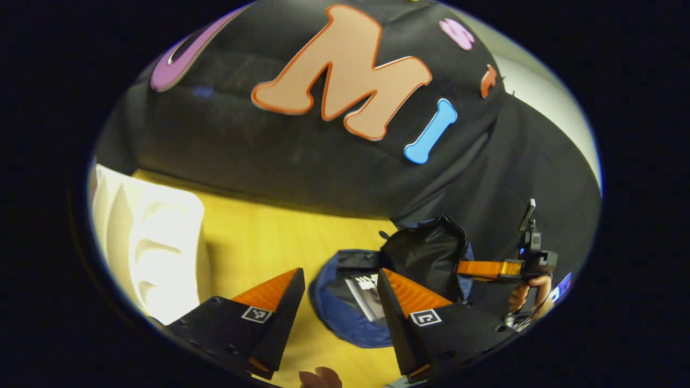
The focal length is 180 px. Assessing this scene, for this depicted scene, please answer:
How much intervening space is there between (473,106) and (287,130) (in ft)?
2.424

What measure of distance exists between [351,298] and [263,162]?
1.321ft

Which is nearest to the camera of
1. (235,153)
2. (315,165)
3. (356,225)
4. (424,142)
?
(235,153)

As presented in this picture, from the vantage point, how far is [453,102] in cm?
43.0

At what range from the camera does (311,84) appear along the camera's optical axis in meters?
0.252

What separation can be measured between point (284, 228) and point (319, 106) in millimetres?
366

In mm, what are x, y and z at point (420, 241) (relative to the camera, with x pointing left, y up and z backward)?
(-157, -105, -325)

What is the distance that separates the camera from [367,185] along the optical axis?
56.0 centimetres

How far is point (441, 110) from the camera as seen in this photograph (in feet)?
1.444

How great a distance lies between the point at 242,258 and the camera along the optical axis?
310 millimetres

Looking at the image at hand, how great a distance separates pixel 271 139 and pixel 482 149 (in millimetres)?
1019

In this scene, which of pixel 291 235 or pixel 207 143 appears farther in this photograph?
pixel 291 235

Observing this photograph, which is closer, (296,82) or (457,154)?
(296,82)

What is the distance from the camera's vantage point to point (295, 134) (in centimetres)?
33.6

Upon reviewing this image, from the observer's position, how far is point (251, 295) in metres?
0.084

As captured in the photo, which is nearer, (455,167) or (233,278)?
(233,278)

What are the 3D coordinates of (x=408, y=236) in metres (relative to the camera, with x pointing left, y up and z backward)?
(-0.142, -0.101, -0.356)

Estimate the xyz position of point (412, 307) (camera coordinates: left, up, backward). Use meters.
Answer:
(-0.042, -0.077, -0.079)

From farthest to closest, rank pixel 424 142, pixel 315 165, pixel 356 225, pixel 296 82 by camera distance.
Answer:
1. pixel 356 225
2. pixel 424 142
3. pixel 315 165
4. pixel 296 82

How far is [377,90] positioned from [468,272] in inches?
17.60

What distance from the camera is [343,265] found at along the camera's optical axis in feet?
1.292

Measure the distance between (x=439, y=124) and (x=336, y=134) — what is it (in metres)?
0.385

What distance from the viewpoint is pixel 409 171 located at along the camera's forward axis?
597 millimetres
